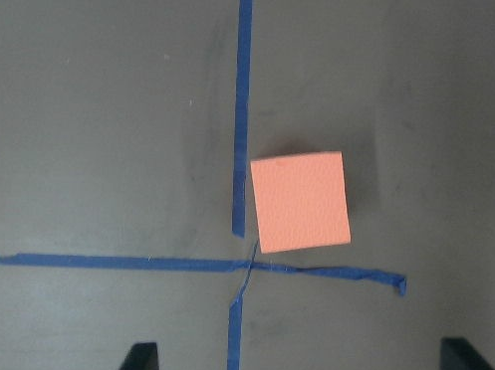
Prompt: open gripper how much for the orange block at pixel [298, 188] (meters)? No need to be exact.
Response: Roughly 0.06 m.

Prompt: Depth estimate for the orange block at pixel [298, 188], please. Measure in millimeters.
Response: Roughly 297 mm.

